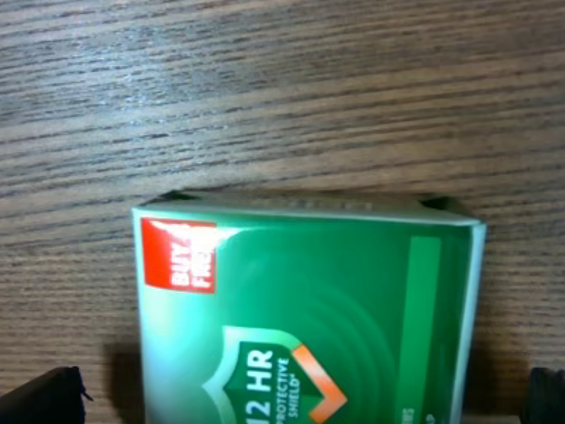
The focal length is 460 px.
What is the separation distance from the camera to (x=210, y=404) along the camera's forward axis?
0.245 ft

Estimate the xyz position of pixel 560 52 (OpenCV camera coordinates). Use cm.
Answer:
(5.2, -3.0, 8.3)

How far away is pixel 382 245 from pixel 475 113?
38 millimetres

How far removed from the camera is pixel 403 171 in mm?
91

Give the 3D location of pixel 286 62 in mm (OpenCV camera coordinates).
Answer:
(1, -29, 90)

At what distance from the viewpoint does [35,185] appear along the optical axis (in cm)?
10.2

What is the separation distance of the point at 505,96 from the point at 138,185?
7.6cm

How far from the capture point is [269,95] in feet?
0.302

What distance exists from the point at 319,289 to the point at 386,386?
0.063 feet

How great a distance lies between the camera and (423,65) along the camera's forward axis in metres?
0.087

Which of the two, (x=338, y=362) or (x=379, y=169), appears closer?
(x=338, y=362)

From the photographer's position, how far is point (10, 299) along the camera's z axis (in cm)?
10.8

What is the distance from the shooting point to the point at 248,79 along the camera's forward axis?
92 mm

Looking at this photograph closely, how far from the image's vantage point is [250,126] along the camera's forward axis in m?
0.094

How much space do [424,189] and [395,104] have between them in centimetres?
1.8

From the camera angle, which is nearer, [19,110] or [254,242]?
[254,242]

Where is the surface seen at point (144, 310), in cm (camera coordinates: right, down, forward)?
(-2.3, 1.6, 7.6)

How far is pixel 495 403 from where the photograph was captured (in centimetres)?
9.7

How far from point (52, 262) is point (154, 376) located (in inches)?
1.74

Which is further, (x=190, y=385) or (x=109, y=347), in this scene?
(x=109, y=347)

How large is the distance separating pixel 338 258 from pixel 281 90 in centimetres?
4.0
